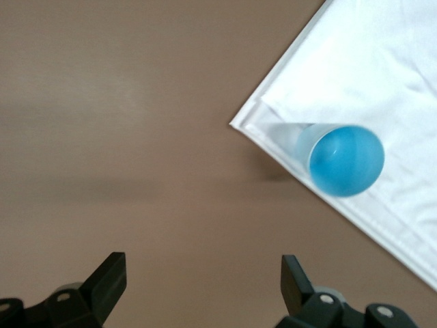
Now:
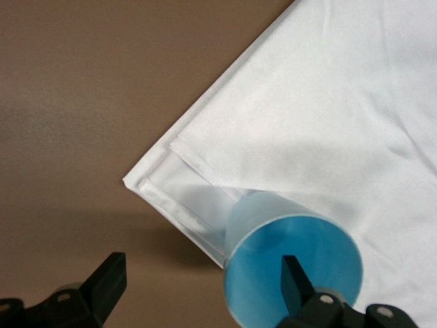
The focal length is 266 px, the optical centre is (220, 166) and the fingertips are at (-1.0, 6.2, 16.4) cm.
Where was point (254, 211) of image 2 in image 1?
[317, 131]
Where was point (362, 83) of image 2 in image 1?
[385, 41]
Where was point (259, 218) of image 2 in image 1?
[321, 133]
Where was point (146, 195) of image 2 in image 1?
[249, 130]
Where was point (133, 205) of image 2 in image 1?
[234, 139]
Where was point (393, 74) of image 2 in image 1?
[409, 32]
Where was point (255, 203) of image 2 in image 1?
[316, 128]
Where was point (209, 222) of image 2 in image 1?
[284, 146]
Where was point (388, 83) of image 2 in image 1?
[406, 39]
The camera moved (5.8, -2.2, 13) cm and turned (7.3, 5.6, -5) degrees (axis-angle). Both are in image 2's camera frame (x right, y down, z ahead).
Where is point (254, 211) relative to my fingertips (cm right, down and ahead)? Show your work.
In image 1: (317, 131)
Lens distortion: small
With the camera's turn undone = (317, 131) rotated by (-7.3, -5.6, 5) degrees = (289, 173)
Disparity in y = 173 - 211 = -38 px
Pixels from centre = 173 - 166 = 7 px
Depth = (focal length * move down - pixels from centre * move ahead) / disparity = (266 * (-2.2) - 7 * 13) / (-38) = (-585.2 - 91) / (-38) = -676.2 / (-38) = 17.8 cm
Right of the camera = (x - centre x) * depth / focal length = (254 - 220) * 17.8 / 266 = 2.3 cm
Down from the camera = (y - centre y) * depth / focal length = (211 - 166) * 17.8 / 266 = 3.0 cm
Offset = (right, down, depth) - fingertips = (2.3, 3.0, 17.8) - (-1.0, 6.2, 16.4) = (3.3, -3.2, 1.4) cm
Would closing now pinch that exact spot? no
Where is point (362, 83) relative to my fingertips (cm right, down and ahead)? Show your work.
In image 1: (385, 41)
Lens distortion: small, but there's too little parallax to triangulate reliably
Estimated depth ~ 22.2 cm
Right of the camera ~ 12.0 cm
Down from the camera ~ -7.1 cm
Offset = (right, down, depth) - fingertips = (12.0, -7.1, 22.2) - (-1.0, 6.2, 16.4) = (13.0, -13.3, 5.8) cm
Would closing now pinch that exact spot? no
